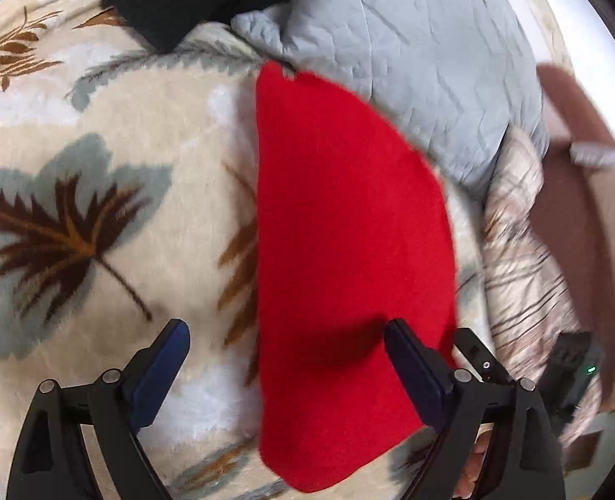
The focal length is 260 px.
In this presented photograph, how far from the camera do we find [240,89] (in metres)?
0.188

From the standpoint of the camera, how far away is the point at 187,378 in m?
0.114

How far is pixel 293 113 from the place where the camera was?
0.521 ft

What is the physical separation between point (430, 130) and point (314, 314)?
0.315 meters

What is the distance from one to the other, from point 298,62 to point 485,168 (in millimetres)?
372

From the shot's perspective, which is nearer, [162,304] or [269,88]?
[162,304]

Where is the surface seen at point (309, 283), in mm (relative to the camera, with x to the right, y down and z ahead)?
(1, 17, 130)

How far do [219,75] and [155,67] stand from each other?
57mm

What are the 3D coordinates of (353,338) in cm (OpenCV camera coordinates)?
(2.4, 4.5, 12.8)

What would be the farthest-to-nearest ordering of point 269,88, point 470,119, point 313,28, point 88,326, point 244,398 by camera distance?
point 470,119, point 313,28, point 269,88, point 244,398, point 88,326

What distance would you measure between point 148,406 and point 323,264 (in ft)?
0.333

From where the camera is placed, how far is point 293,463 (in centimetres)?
10.2

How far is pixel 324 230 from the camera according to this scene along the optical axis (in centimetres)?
13.6

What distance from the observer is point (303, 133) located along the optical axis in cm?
15.4

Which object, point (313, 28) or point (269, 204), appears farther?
point (313, 28)

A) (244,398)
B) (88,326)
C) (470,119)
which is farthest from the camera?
(470,119)

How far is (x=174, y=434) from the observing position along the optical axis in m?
0.098

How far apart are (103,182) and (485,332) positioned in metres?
0.435

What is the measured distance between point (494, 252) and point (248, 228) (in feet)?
1.351

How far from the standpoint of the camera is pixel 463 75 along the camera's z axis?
25.0cm

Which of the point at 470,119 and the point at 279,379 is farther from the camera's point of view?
the point at 470,119

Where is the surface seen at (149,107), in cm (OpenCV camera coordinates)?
(-10.8, -10.1, 13.8)

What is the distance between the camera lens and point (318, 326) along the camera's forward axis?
0.413ft
